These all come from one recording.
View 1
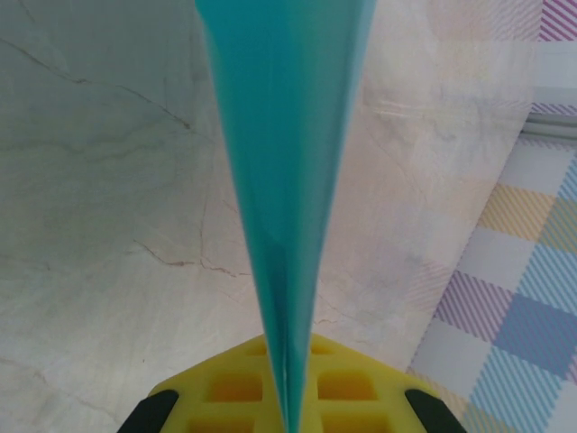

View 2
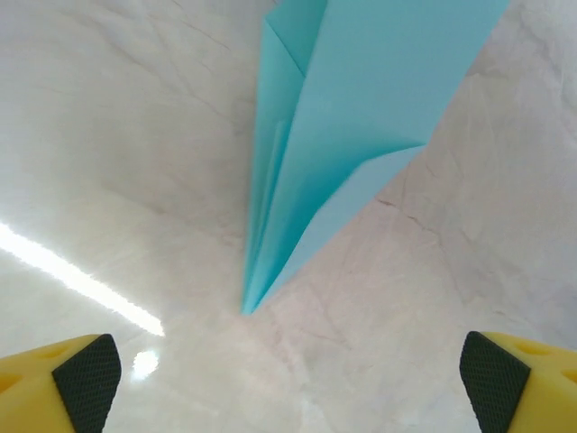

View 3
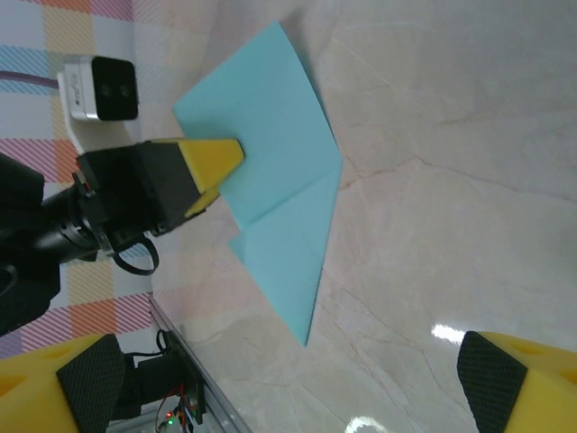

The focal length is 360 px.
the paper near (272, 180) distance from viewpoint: 23.4 centimeters
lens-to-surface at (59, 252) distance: 27.8 centimeters
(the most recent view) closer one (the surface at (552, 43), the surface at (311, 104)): the surface at (552, 43)
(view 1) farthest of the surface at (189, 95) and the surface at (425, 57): the surface at (425, 57)
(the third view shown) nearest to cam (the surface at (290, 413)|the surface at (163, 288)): the surface at (290, 413)
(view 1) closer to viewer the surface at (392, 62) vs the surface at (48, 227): the surface at (48, 227)
